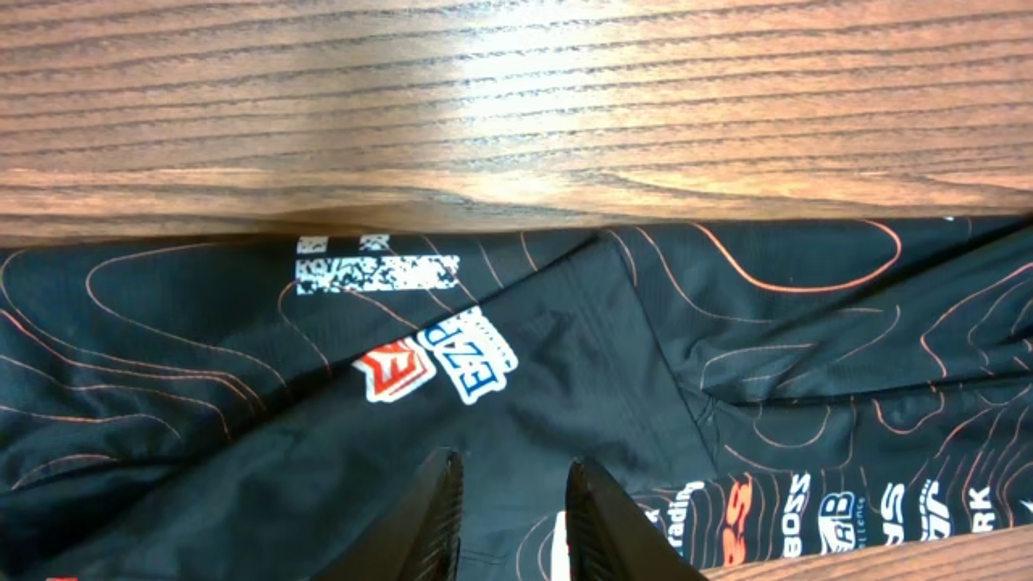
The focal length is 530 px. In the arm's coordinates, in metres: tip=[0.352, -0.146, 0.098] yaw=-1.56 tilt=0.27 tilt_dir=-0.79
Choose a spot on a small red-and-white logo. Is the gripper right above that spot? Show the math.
Small red-and-white logo: at (396, 365)
Going straight down, the gripper lands at: (465, 323)
Offset right in the image: about -0.024 m
Offset up in the image: about -0.016 m
Image right, in the arm's axes = (cos(yaw), sin(yaw)) = (cos(-1.56), sin(-1.56)) = (0.011, -1.000)
Image up, in the arm's axes = (-sin(yaw), cos(yaw)) = (1.000, 0.011)
Move = offset right * image right + offset up * image up = -0.024 * (0.011, -1.000) + (-0.016) * (1.000, 0.011) = (-0.016, 0.024) m
New position = tip + move = (0.352, -0.146) + (-0.016, 0.024) = (0.336, -0.122) m
Distance to move = sqrt((-0.016)^2 + 0.024^2) = 0.029 m
Lined up (within 0.02 m)? 0.029 >= 0.02, so no
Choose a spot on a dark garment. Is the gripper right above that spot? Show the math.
Dark garment: at (777, 363)
Going straight down, the gripper lands at: (465, 323)
Offset right in the image: about 0.128 m
Offset up in the image: about -0.027 m
Image right, in the arm's axes = (cos(yaw), sin(yaw)) = (cos(-1.56), sin(-1.56)) = (0.011, -1.000)
Image up, in the arm's axes = (-sin(yaw), cos(yaw)) = (1.000, 0.011)
Move = offset right * image right + offset up * image up = 0.128 * (0.011, -1.000) + (-0.027) * (1.000, 0.011) = (-0.026, -0.128) m
New position = tip + move = (0.352, -0.146) + (-0.026, -0.128) = (0.326, -0.274) m
Distance to move = sqrt((-0.026)^2 + (-0.128)^2) = 0.131 m
Lined up (within 0.02 m)? 0.131 >= 0.02, so no
